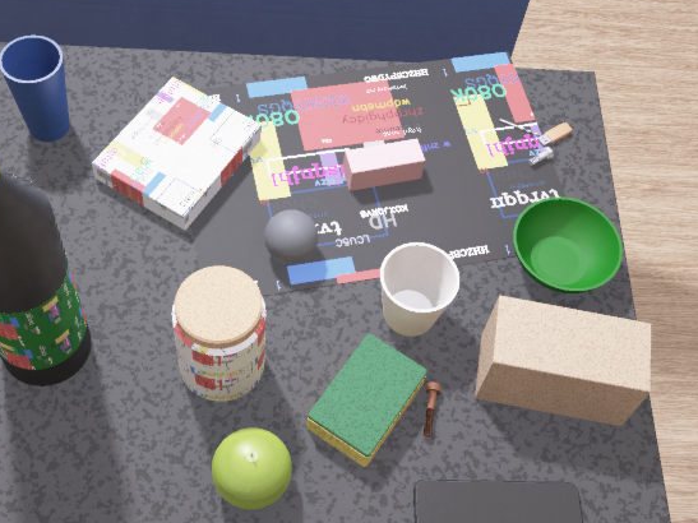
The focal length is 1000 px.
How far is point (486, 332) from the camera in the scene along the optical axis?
1.008 meters

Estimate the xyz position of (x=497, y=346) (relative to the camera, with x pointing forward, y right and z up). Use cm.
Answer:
(93.9, 13.8, -7.9)

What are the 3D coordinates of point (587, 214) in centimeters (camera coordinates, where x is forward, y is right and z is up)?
(109.0, 25.7, 5.0)

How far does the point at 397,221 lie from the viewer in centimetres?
110.3

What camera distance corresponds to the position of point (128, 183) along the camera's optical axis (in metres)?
1.063

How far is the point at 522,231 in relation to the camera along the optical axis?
108.2 centimetres

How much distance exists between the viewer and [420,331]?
3.355ft

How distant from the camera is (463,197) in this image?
1127 millimetres

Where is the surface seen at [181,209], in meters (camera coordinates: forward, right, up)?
(1.052, -0.176, 0.054)

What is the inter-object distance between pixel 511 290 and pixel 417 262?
118 mm

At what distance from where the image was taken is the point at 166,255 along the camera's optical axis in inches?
41.66

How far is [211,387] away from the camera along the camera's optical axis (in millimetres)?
946

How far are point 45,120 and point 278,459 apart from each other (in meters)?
0.463

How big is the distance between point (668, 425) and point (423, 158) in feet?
3.598

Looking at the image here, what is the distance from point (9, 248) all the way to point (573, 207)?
0.601m

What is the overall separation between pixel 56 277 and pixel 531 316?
437 mm

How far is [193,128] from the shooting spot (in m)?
1.107
